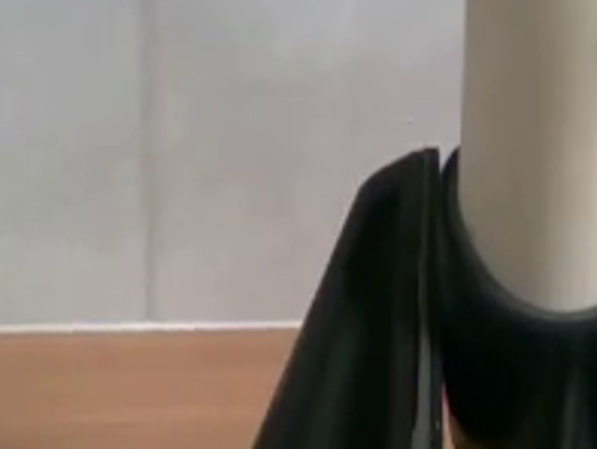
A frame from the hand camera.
pixel (210,307) further from lens than pixel (292,71) Answer: Yes
Answer this for the image: pixel (165,25) closer to the camera than pixel (195,317)? Answer: Yes
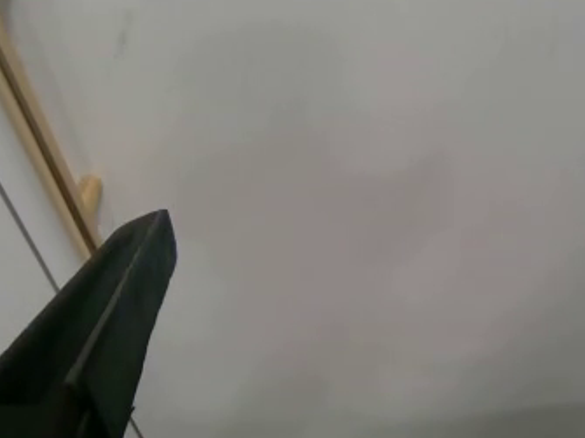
pixel (231,320) further from lens than pixel (96,135) Answer: Yes
Answer this for the image: pixel (241,346) closer to the camera than pixel (172,2)? Answer: No
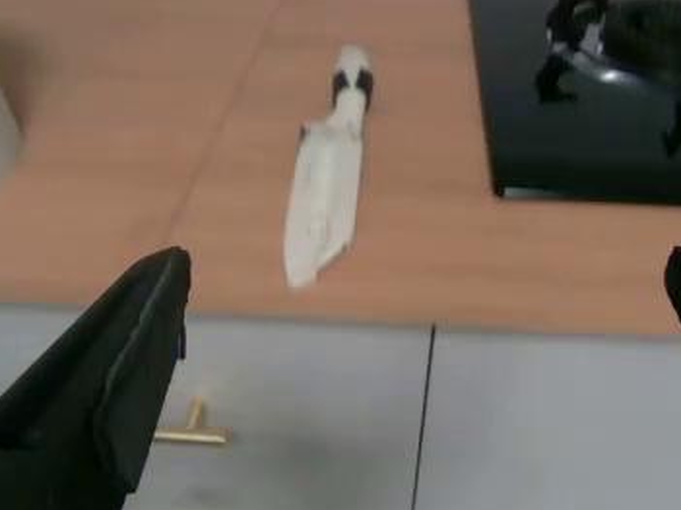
pixel (140,31) further from lens than pixel (214,237) Answer: Yes
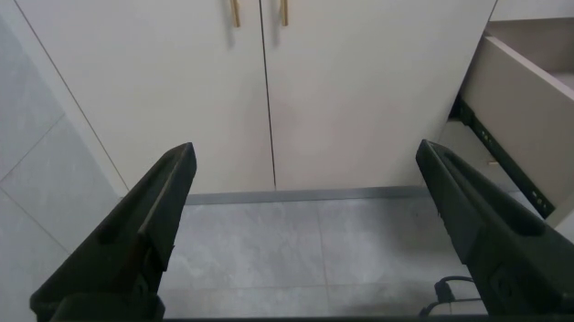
pixel (125,174) further from lens than pixel (176,124) Answer: Yes
